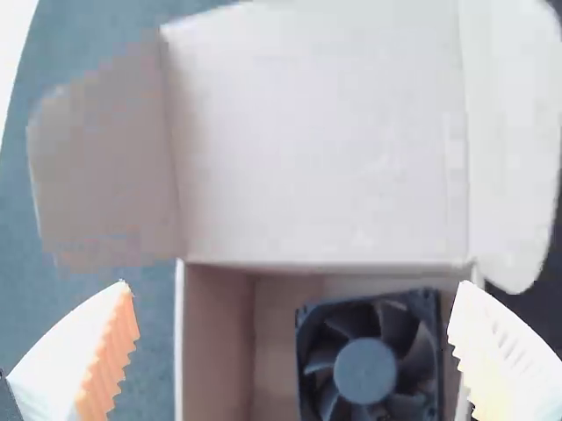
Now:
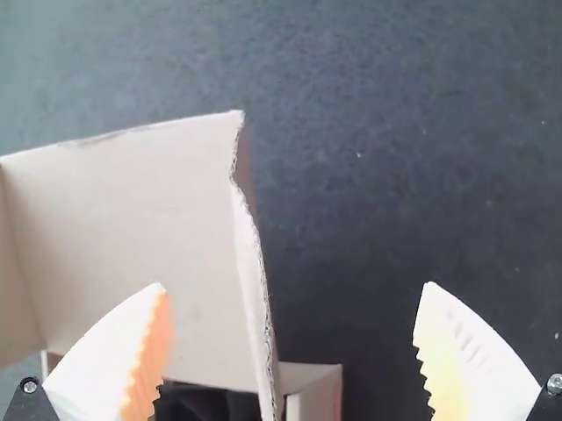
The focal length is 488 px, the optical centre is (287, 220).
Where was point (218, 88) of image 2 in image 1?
hidden
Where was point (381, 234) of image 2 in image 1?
hidden
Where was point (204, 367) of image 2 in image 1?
[394, 240]
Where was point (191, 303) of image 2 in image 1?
[387, 172]
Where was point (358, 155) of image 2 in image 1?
hidden
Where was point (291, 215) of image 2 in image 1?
hidden
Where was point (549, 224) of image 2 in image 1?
out of view
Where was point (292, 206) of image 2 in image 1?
hidden
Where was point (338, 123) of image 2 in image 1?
hidden
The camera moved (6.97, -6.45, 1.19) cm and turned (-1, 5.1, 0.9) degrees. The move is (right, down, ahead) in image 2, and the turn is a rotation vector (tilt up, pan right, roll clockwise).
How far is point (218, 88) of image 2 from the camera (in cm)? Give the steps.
Same point in image 1: hidden, so can't triangulate
Depth ≈ 35.5 cm
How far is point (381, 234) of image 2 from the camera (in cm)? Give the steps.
Same point in image 1: hidden, so can't triangulate
Depth ≈ 29.7 cm
